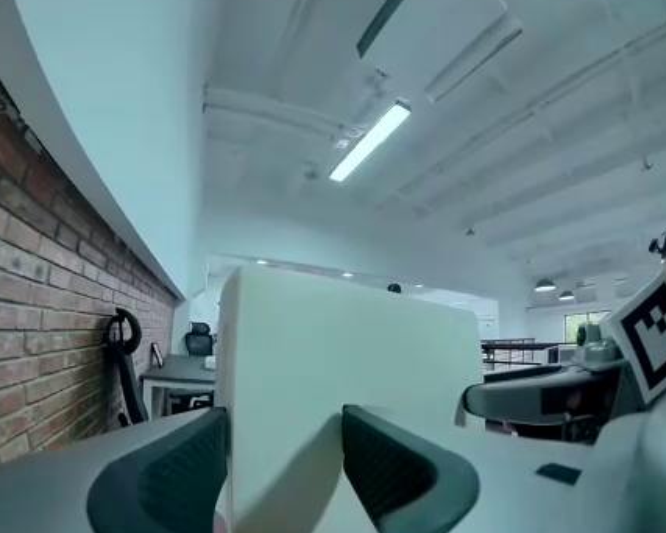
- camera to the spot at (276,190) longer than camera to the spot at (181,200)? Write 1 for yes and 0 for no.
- 1
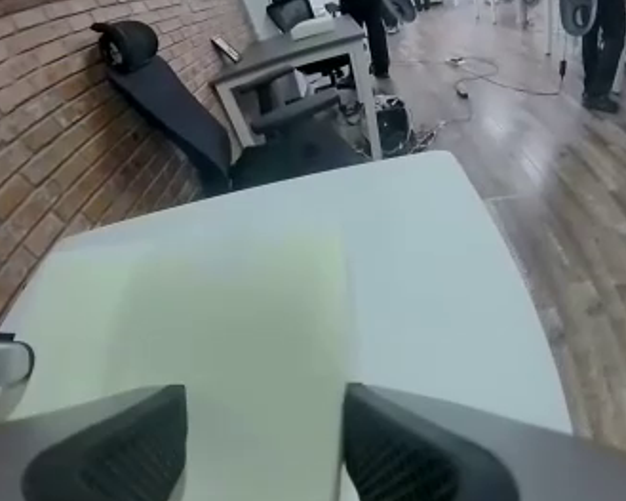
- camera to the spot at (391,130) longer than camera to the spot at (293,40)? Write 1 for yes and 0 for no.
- 1
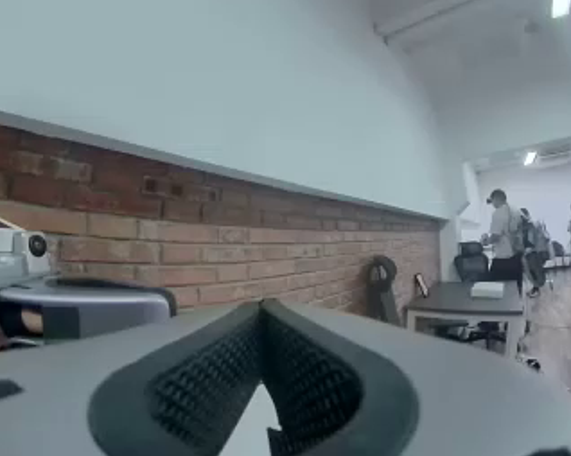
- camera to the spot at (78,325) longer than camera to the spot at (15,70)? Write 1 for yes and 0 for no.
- 0
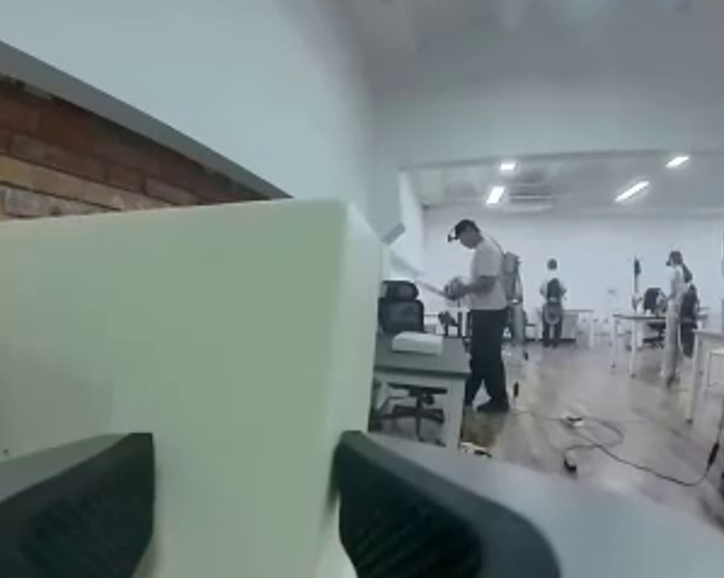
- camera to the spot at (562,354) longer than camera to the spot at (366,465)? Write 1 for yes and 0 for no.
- 1
